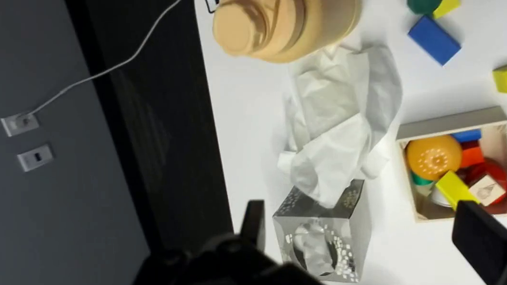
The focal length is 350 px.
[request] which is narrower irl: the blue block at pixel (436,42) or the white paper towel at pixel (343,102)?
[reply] The blue block
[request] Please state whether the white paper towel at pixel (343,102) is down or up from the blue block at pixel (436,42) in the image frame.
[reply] Down
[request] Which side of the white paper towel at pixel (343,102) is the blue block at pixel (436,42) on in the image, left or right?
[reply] Right
